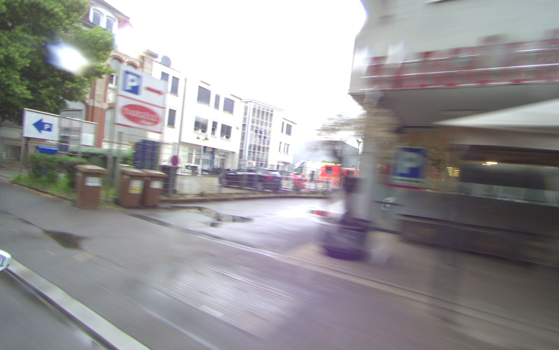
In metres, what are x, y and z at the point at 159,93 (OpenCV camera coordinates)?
(-3.87, -2.76, 9.20)

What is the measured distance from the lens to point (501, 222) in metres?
6.40

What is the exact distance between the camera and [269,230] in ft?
23.9

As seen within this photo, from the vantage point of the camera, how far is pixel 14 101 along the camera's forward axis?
13524 mm

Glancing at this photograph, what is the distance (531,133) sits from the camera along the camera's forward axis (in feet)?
9.17

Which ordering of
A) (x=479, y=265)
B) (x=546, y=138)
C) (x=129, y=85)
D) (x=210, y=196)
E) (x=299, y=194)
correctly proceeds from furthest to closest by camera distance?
(x=299, y=194)
(x=210, y=196)
(x=129, y=85)
(x=479, y=265)
(x=546, y=138)

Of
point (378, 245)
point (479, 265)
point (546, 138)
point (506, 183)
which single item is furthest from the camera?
point (506, 183)

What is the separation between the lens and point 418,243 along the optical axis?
7.23 m

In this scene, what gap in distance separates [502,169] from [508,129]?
5.54m

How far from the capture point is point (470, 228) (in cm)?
637

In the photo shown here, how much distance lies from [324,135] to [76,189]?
7.65 meters

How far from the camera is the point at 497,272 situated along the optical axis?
17.3 feet

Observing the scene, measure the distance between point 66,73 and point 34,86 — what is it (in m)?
1.51

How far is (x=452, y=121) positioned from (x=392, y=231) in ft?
19.0

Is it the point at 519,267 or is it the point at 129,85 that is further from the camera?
the point at 129,85

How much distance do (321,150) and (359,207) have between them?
6.89ft

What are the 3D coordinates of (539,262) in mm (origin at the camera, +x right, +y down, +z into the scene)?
(5441, 1596, 6037)

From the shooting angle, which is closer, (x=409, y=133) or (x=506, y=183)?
(x=506, y=183)

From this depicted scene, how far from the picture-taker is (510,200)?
6.98m

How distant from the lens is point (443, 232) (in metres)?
6.72

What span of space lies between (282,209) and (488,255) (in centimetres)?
680

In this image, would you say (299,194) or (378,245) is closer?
(378,245)

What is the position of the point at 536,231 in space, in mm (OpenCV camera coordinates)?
(5319, 973, 5977)
